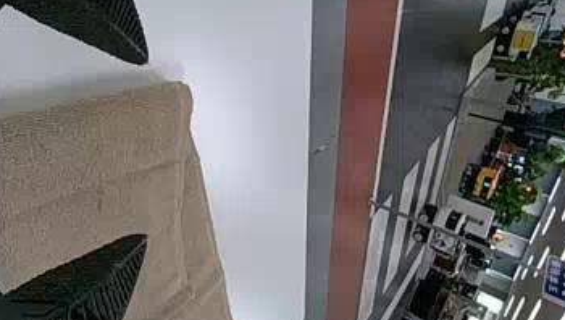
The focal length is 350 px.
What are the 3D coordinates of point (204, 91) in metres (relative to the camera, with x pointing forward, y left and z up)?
(0.392, 0.088, 0.077)

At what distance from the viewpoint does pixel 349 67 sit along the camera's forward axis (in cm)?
240.8

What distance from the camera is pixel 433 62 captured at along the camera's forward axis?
13.473 ft

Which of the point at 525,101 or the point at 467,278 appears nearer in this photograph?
the point at 525,101

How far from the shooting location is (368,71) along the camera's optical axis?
269.9 cm

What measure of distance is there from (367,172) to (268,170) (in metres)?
2.969

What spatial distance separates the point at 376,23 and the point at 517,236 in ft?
44.173

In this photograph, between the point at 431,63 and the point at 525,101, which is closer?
the point at 431,63

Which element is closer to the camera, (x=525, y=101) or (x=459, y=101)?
(x=459, y=101)

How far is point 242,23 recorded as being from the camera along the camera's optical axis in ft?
1.321

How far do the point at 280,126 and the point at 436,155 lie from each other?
594.0 cm

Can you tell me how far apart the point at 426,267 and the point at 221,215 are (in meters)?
9.149

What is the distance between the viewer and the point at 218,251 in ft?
1.650

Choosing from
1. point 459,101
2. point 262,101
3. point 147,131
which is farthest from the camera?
point 459,101

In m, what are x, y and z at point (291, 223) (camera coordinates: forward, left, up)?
(0.642, -0.016, -0.116)

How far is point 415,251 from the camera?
710.7 centimetres

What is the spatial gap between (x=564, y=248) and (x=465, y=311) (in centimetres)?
315.3

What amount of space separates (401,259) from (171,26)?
21.154 ft

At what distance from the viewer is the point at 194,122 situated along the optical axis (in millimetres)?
397

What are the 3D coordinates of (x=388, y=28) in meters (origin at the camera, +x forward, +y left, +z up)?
(2.743, -0.843, 1.051)

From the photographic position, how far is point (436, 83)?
453.6 centimetres

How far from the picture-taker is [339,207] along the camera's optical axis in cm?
309.4

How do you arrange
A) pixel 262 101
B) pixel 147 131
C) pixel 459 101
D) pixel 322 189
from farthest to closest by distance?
1. pixel 459 101
2. pixel 322 189
3. pixel 262 101
4. pixel 147 131
